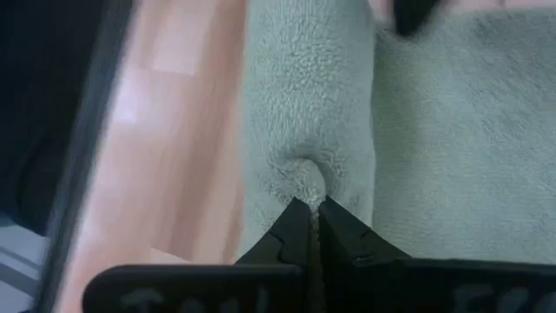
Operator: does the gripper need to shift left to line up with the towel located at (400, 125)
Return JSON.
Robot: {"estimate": false}
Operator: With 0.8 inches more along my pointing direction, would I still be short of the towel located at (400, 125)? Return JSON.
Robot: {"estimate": true}
